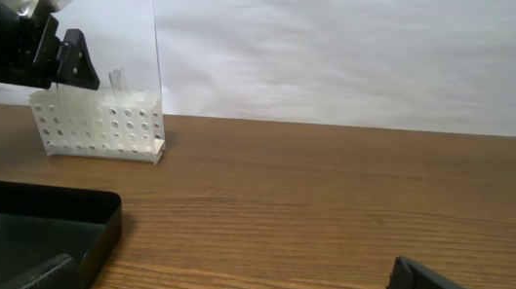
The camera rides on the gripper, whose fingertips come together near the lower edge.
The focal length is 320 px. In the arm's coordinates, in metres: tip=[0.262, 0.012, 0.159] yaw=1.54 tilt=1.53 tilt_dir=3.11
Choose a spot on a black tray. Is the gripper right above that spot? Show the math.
Black tray: pixel (2, 225)
Spot straight below the gripper: below the image
Gap right in the image ~ -0.261 m
Gap up in the image ~ 0.205 m
Image right, in the arm's axes = (cos(yaw), sin(yaw)) = (cos(1.54), sin(1.54)) = (0.031, 1.000)
Image up, in the arm's axes = (-sin(yaw), cos(yaw)) = (-1.000, 0.031)
Move = gap right * image right + gap up * image up = -0.261 * (0.031, 1.000) + 0.205 * (-1.000, 0.031) = (-0.213, -0.255) m
Goal = tip + move = (0.262, 0.012) + (-0.213, -0.255) = (0.049, -0.243) m
Distance to move = sqrt((-0.213)**2 + (-0.255)**2) = 0.332 m
Lined up (within 0.02 m)? 0.332 >= 0.02, so no
